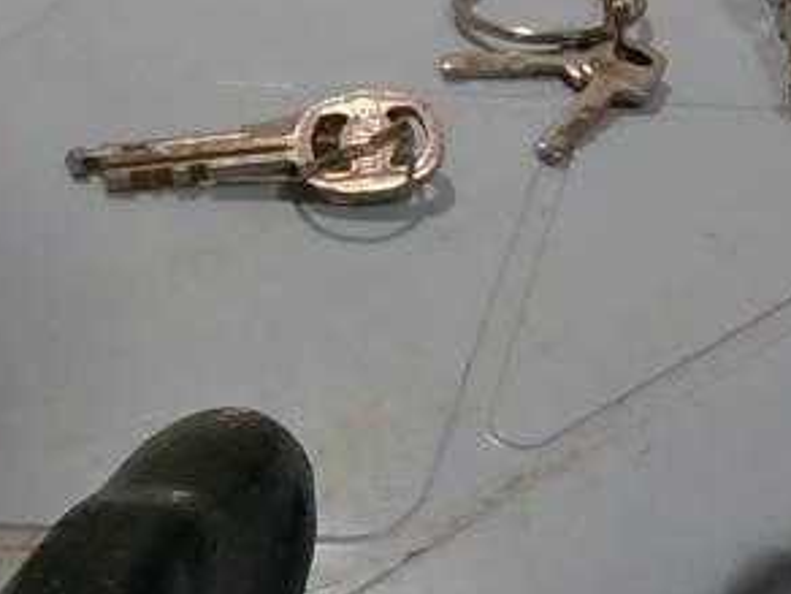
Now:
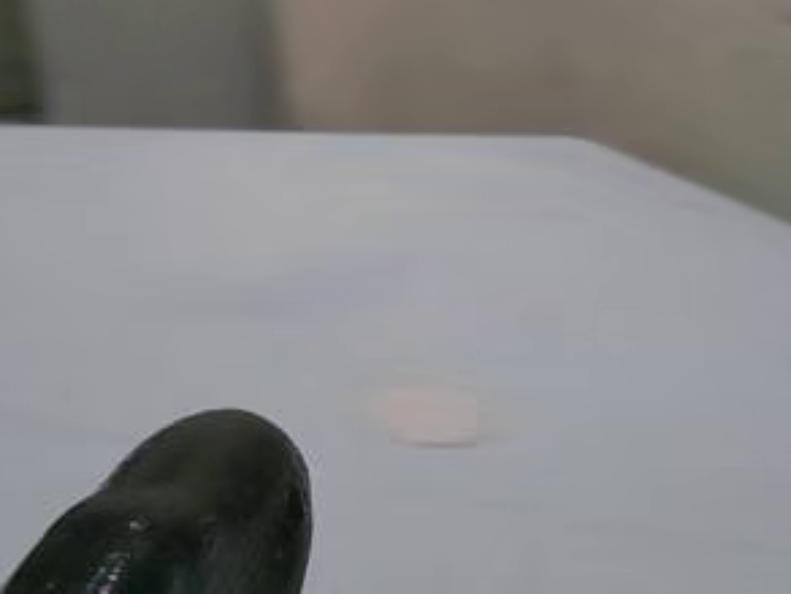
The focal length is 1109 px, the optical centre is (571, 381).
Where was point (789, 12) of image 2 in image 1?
out of view
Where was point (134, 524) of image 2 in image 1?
on the gripper
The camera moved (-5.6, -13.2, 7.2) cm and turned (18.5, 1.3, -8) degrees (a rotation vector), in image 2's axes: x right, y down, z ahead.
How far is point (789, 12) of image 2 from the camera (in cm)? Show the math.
Same point in image 1: out of view, so can't triangulate
Estimated depth ~ 95.1 cm
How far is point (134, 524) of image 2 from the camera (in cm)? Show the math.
Same point in image 1: it moves with the camera, so can't triangulate
Estimated depth ~ 7.3 cm
